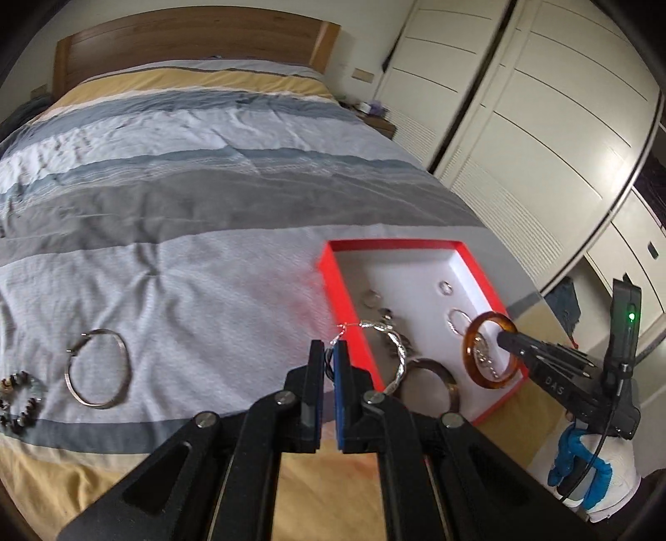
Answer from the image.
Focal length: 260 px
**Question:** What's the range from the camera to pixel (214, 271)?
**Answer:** approx. 8.7 inches

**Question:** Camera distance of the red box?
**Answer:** approx. 8.6 inches

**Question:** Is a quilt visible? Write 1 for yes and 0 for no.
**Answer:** 1

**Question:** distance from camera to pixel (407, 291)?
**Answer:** approx. 11.1 inches

